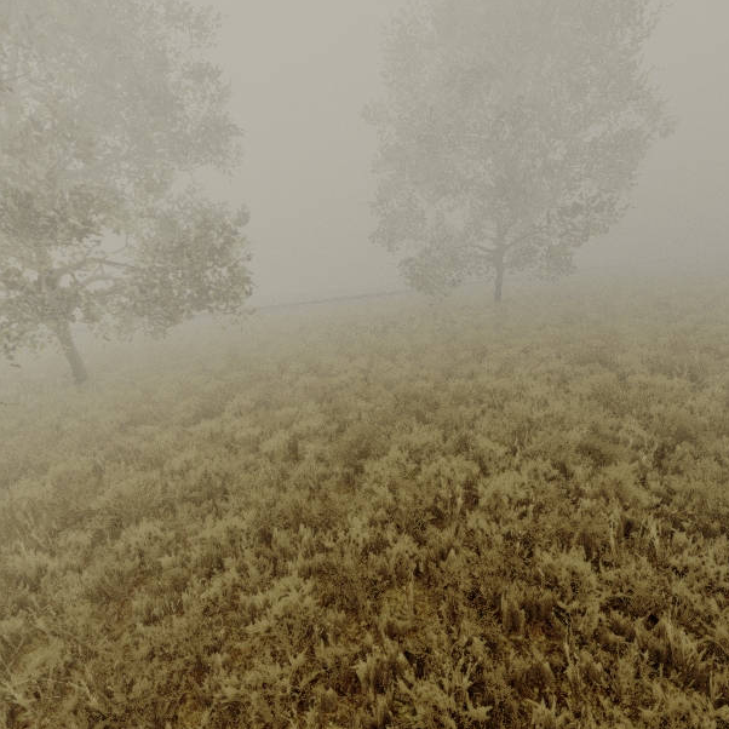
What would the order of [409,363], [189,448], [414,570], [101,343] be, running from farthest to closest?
[101,343], [409,363], [189,448], [414,570]

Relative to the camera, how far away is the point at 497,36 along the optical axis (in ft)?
57.4

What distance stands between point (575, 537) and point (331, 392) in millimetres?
6692

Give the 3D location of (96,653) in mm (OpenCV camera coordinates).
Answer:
(-2548, 2749, 3635)

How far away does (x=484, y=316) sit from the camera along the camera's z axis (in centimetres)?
1962

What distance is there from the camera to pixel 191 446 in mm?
7163

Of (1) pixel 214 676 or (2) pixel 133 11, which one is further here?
(2) pixel 133 11

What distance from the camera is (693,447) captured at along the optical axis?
19.2 ft

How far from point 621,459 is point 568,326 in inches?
461

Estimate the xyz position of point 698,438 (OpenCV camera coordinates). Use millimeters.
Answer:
(5181, 1164, 5956)

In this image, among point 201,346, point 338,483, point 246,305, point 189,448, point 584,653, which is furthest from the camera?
point 246,305

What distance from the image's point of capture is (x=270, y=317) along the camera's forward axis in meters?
29.5

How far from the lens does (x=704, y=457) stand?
5.80 meters

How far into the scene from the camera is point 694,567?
146 inches

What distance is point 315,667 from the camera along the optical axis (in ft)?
11.3

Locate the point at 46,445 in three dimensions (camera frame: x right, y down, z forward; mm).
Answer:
(-6797, 1735, 8295)

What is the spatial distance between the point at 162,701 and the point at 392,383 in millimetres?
8429

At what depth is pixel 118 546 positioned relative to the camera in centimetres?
477

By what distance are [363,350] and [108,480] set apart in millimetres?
9634

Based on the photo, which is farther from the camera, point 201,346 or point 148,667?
point 201,346

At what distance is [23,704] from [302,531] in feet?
8.84

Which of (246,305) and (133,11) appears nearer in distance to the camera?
(133,11)
